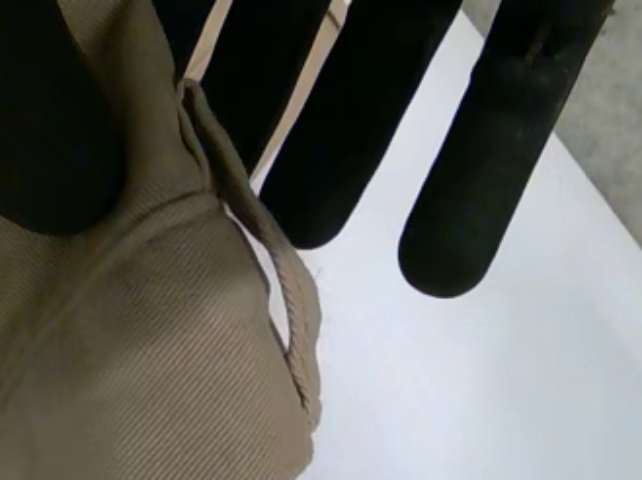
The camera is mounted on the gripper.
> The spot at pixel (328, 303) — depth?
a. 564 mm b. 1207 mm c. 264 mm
c
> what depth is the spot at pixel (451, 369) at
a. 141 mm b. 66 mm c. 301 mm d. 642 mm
c
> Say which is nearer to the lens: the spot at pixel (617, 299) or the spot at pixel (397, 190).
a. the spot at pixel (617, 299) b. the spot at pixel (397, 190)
b
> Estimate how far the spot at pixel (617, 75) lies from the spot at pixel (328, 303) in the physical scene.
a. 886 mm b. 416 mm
b
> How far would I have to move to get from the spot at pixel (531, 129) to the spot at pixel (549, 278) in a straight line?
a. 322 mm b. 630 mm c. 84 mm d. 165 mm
a
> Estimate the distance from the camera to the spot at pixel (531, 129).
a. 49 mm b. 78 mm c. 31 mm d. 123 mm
d
